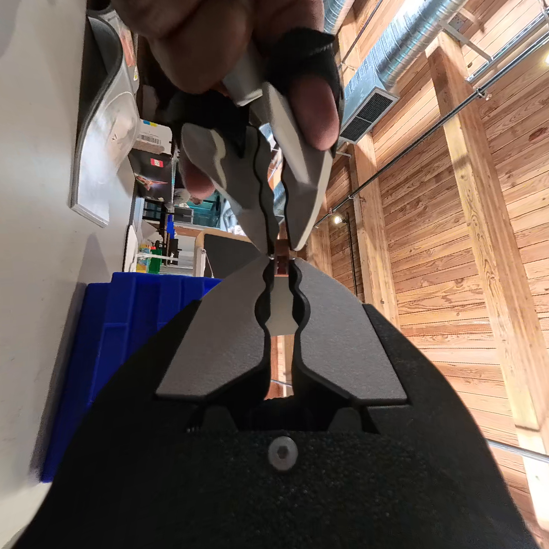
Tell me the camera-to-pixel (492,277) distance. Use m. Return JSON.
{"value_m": 1.80}

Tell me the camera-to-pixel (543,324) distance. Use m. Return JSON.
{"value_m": 1.78}

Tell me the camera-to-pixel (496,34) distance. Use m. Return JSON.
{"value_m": 2.25}

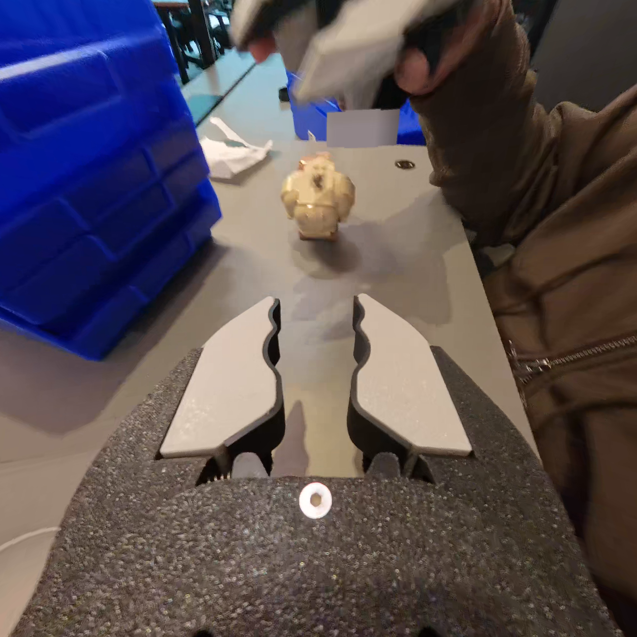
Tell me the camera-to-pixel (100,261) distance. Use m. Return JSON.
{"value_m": 0.19}

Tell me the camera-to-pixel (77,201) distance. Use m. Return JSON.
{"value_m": 0.17}

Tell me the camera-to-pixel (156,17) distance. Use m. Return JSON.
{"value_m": 0.19}

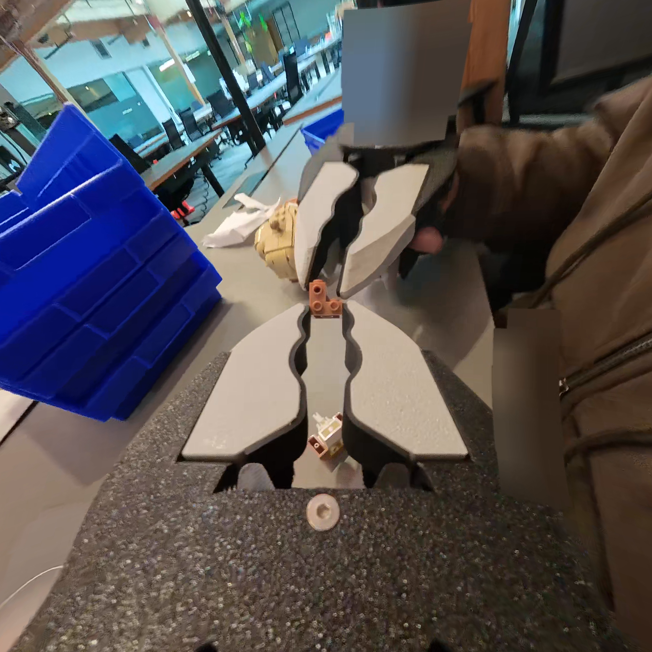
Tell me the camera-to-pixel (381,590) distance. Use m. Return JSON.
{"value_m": 0.04}

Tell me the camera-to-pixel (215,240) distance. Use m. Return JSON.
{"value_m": 0.50}

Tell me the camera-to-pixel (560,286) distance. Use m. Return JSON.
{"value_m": 0.18}

